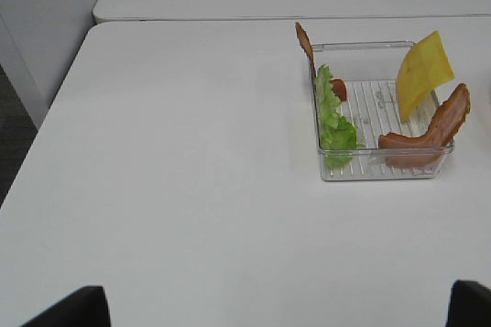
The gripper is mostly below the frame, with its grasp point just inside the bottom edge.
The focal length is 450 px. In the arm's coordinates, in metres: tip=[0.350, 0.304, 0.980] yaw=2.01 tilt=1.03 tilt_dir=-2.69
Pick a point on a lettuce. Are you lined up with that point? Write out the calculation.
Lettuce: pixel (337, 131)
Where the gripper would land if it went straight down: below the picture
Gap right in the picture ≈ 0.066 m
Gap up in the picture ≈ 0.300 m
Picture right, in the arm's axes = (cos(yaw), sin(yaw)) = (cos(2.01), sin(2.01)) = (-0.425, 0.905)
Picture up, in the arm's axes = (-sin(yaw), cos(yaw)) = (-0.905, -0.425)
Move = gap right × picture right + gap up × picture up = 0.066 × (-0.425, 0.905) + 0.300 × (-0.905, -0.425) = (-0.300, -0.068) m
Target = tip + move = (0.350, 0.304) + (-0.300, -0.068) = (0.050, 0.236) m
Distance to move = √((-0.300)² + (-0.068)²) = 0.308 m
Lined up (within 0.02 m)? 0.308 ≥ 0.02, so no
